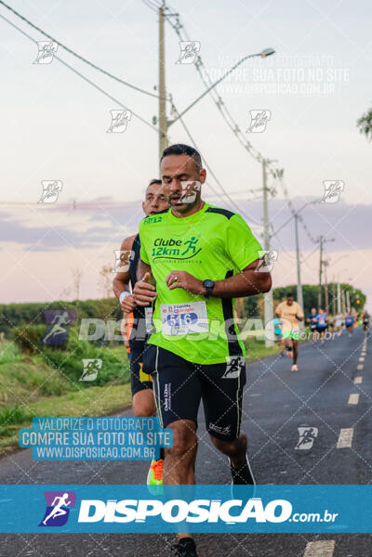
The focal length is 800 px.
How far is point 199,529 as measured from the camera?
4.68m

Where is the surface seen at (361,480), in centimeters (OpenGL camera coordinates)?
(127, -146, -576)

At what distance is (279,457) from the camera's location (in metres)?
6.88

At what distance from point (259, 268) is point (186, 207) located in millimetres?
524

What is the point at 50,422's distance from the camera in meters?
9.48

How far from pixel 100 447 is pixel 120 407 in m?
3.76

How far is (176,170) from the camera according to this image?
170 inches

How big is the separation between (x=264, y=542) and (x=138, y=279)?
184cm

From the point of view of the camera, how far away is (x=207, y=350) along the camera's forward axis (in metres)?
4.22

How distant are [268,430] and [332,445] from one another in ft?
4.30

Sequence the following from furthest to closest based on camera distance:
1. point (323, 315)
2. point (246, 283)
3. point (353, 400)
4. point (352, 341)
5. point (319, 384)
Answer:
1. point (352, 341)
2. point (323, 315)
3. point (319, 384)
4. point (353, 400)
5. point (246, 283)

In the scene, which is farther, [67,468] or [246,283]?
[67,468]

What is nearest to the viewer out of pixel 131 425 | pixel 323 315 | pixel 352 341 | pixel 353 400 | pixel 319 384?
pixel 131 425

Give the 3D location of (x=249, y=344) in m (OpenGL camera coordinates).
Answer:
(2.69, -2.81, -33.69)

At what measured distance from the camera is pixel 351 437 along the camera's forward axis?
7.71 m

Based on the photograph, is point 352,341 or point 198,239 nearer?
point 198,239

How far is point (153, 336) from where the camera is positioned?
14.4 feet

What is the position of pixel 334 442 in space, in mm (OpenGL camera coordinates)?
(1391, -1539, -7480)

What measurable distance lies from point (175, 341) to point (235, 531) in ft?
4.09

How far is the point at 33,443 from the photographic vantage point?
8414 mm

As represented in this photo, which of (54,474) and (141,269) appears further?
(54,474)

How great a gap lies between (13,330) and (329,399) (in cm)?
1056

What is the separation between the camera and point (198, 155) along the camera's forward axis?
4.47 m
